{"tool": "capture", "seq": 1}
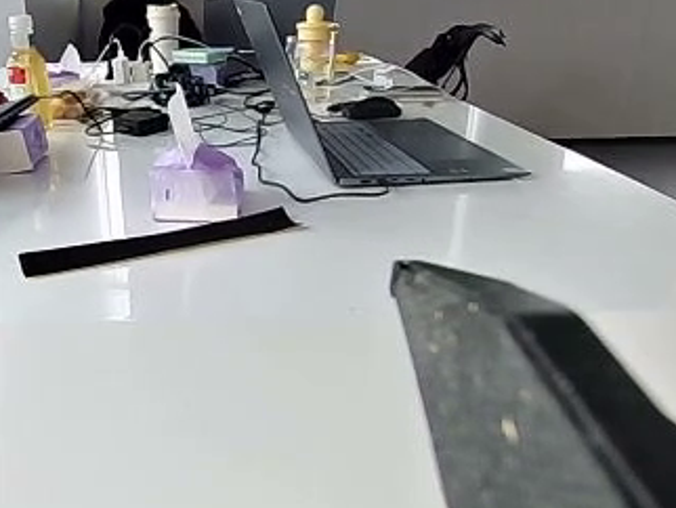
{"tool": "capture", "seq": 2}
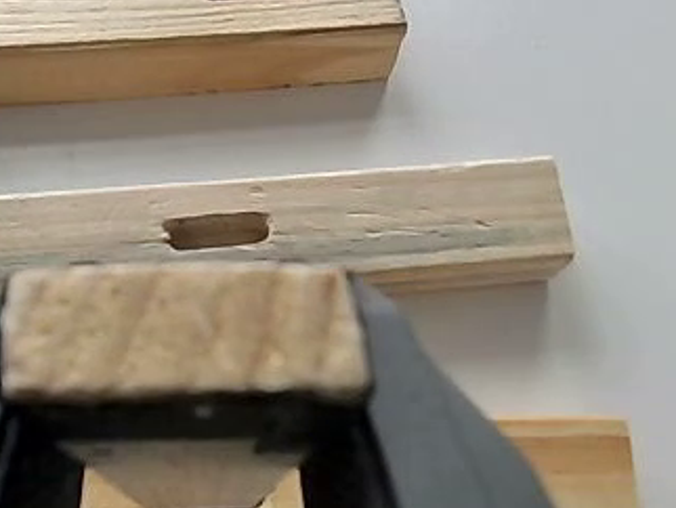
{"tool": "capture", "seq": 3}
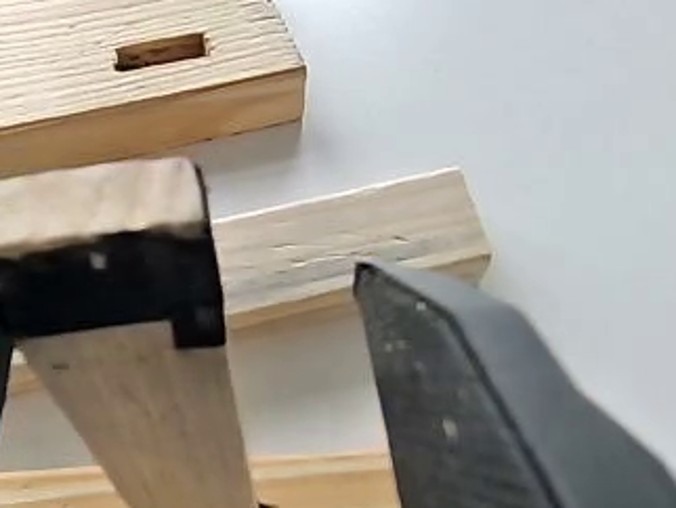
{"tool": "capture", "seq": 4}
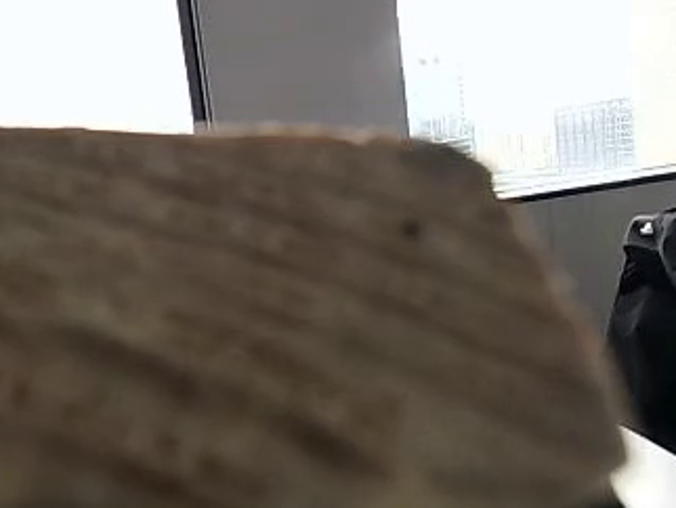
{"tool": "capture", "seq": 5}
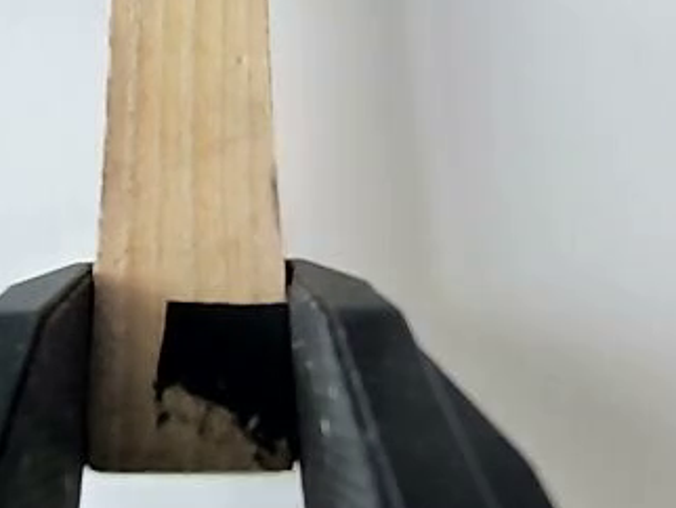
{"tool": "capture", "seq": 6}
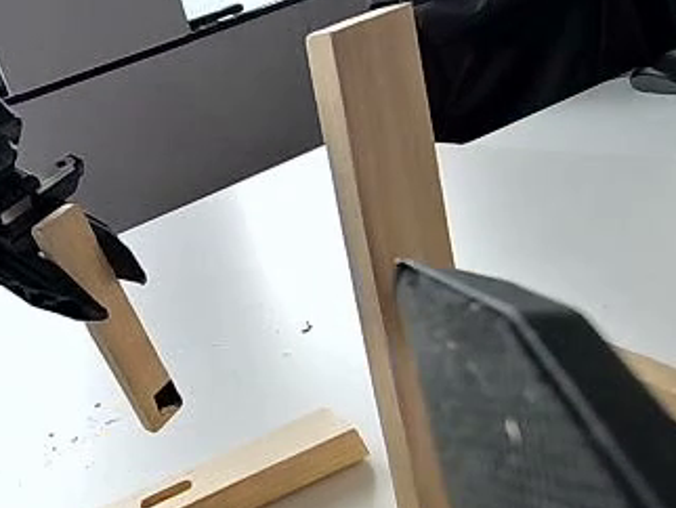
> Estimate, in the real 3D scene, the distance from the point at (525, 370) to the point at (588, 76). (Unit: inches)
38.1 in
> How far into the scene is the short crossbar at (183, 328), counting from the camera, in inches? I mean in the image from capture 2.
2.5 in
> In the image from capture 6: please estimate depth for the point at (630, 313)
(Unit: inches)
17.3 in
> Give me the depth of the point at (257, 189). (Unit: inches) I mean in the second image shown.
6.9 in
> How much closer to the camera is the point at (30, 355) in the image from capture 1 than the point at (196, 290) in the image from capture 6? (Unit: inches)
8.2 in
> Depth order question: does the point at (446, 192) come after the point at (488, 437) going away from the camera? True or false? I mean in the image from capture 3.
true
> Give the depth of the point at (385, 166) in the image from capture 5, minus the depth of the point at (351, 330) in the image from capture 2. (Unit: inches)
3.2 in
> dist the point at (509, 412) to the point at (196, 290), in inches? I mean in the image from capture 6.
22.6 in
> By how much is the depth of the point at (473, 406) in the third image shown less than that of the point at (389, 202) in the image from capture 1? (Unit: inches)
26.7 in
